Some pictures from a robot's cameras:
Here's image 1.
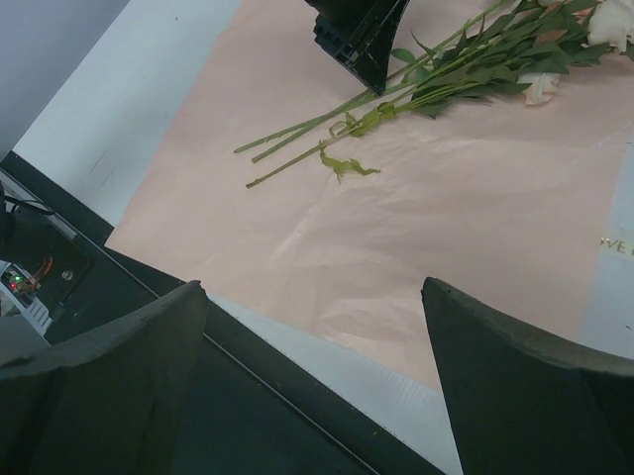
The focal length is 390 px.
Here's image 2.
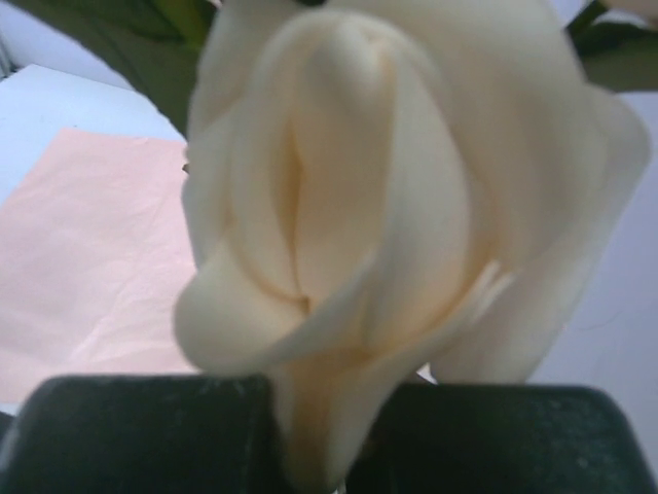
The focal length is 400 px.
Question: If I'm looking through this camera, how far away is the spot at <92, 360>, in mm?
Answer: 555 millimetres

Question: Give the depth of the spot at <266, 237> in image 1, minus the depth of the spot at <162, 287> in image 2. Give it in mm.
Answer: -193 millimetres

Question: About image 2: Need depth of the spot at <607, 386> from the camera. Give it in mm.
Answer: 360 millimetres

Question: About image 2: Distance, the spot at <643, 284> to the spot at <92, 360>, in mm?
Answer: 669 millimetres

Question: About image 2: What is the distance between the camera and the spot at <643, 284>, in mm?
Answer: 385 millimetres

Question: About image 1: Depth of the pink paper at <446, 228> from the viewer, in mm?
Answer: 382 millimetres

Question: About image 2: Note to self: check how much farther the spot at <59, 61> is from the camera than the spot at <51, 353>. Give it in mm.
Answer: 403 millimetres

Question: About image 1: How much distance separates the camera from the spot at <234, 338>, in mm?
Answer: 422 millimetres

